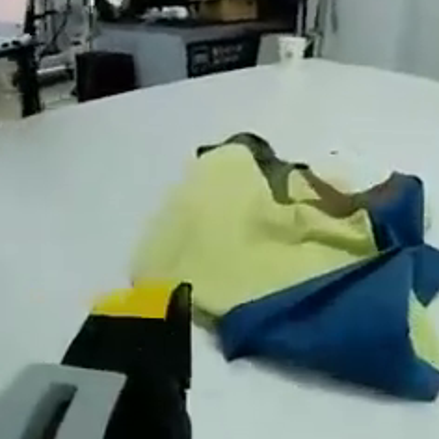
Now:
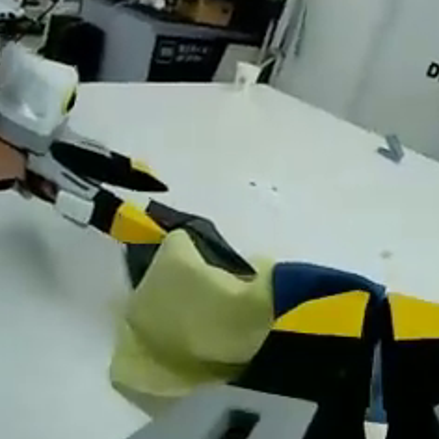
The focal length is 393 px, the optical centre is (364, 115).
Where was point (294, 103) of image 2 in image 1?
[350, 67]
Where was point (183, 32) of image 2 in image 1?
[213, 35]
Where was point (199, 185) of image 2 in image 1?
hidden
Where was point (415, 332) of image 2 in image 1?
on the gripper
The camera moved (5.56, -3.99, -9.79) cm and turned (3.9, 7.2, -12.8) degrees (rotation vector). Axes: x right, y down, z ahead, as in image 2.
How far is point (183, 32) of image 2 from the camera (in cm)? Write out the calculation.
Match in image 1: (213, 35)
Lens distortion: too large to triangulate
Depth ≈ 216.8 cm
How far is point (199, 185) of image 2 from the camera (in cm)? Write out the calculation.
Match in image 1: hidden, so can't triangulate
Depth ≈ 51.9 cm
